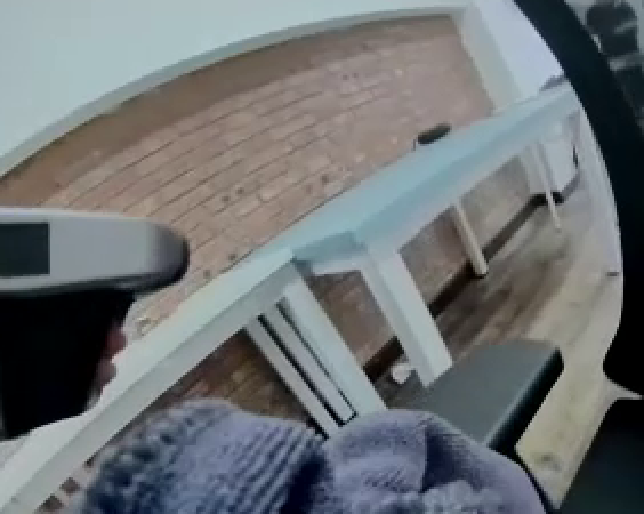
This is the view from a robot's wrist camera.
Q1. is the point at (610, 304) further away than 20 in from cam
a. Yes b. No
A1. a. Yes

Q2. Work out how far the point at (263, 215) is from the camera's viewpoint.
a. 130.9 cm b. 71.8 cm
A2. a. 130.9 cm

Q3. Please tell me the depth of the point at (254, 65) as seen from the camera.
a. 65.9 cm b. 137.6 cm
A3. b. 137.6 cm

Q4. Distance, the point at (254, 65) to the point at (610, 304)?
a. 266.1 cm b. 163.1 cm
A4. b. 163.1 cm

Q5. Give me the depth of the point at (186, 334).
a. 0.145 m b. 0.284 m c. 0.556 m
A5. c. 0.556 m

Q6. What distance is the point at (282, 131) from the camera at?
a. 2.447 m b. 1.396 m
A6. b. 1.396 m

